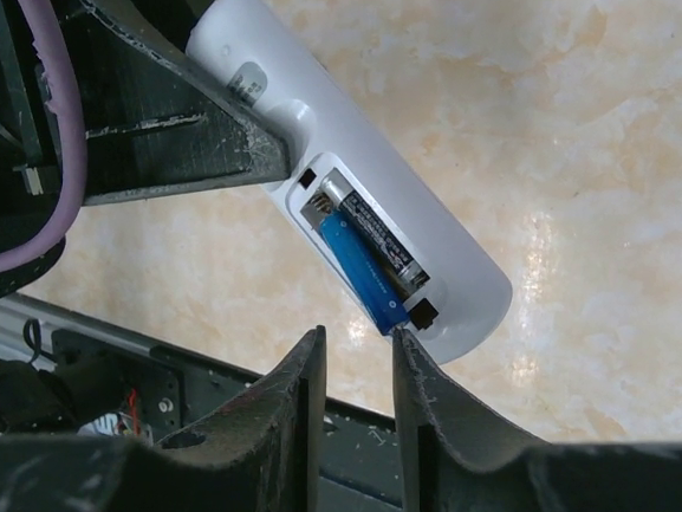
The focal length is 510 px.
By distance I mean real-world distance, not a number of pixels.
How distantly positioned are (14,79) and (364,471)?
0.35 m

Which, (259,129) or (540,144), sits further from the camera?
(540,144)

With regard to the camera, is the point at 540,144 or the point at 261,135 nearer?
the point at 261,135

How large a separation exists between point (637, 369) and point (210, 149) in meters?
0.28

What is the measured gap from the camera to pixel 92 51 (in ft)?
0.59

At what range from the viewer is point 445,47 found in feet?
1.05

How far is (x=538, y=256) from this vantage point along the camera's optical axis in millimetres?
314

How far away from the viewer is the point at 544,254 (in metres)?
0.31

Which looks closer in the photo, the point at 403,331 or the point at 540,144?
the point at 403,331

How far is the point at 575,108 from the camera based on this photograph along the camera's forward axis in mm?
287

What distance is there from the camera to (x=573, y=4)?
0.28 meters

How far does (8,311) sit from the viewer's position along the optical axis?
645 millimetres

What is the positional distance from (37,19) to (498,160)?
24.5 cm

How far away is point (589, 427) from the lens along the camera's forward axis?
31.7 centimetres

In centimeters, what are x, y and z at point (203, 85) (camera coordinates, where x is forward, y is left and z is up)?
(16.3, 4.3, 5.3)

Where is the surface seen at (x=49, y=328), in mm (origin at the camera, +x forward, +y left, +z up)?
(599, 332, -83)

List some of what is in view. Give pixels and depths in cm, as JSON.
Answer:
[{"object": "white remote control", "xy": [450, 258], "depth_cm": 15.1}, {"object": "dark battery", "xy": [382, 233], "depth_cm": 15.5}, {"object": "blue battery", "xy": [362, 270], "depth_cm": 15.6}]

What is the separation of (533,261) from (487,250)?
0.03 meters
